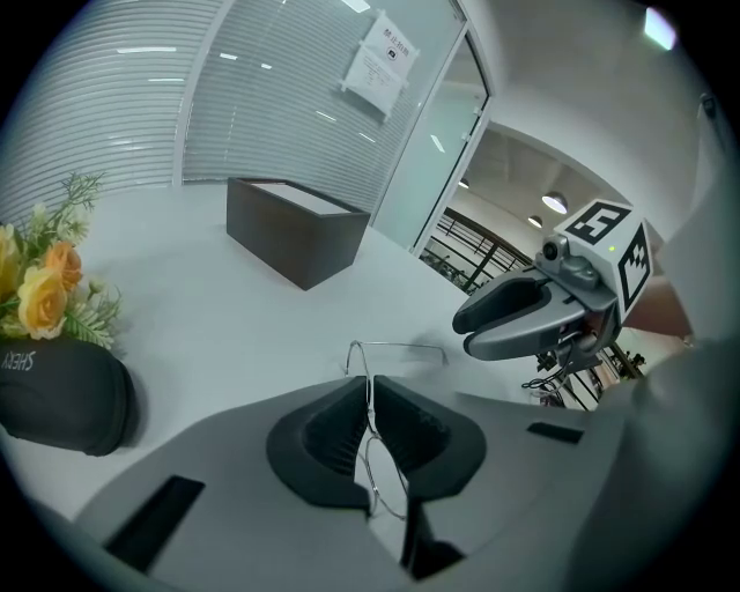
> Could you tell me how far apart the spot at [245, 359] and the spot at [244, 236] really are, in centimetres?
about 19.6 centimetres
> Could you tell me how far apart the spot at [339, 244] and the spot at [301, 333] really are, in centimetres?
about 12.7 centimetres
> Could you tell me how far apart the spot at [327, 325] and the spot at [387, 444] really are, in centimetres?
about 13.2 centimetres
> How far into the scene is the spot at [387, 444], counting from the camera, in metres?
about 0.084 metres
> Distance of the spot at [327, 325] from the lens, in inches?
about 7.5 inches
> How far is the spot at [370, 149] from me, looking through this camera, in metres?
about 0.803 metres
